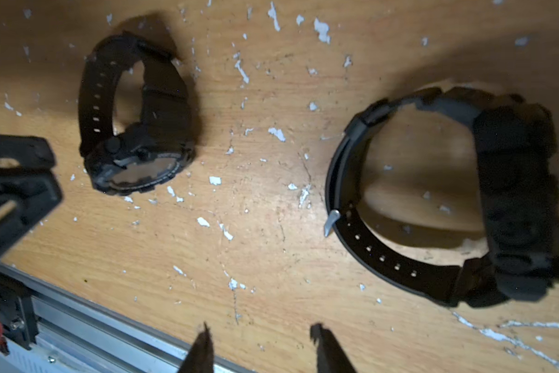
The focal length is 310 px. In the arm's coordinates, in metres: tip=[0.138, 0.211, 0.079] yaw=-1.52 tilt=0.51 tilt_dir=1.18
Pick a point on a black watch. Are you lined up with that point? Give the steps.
Black watch: pixel (525, 261)
Going straight down, the gripper lands at: (258, 348)
Error right in the picture ≈ 0.066 m
Error up in the picture ≈ 0.032 m
Picture right, in the arm's axes = (cos(yaw), sin(yaw)) = (cos(-1.52), sin(-1.52)) = (0.051, -0.999)
Picture up, in the arm's axes = (-sin(yaw), cos(yaw)) = (0.999, 0.051)
Move = error right × picture right + error up × picture up = 0.066 × (0.051, -0.999) + 0.032 × (0.999, 0.051) = (0.035, -0.064) m
Goal = tip + move = (0.138, 0.211) + (0.035, -0.064) = (0.173, 0.147) m
Distance to move = √(0.035² + (-0.064)²) = 0.073 m
Lined up (within 0.02 m)? 0.073 ≥ 0.02, so no
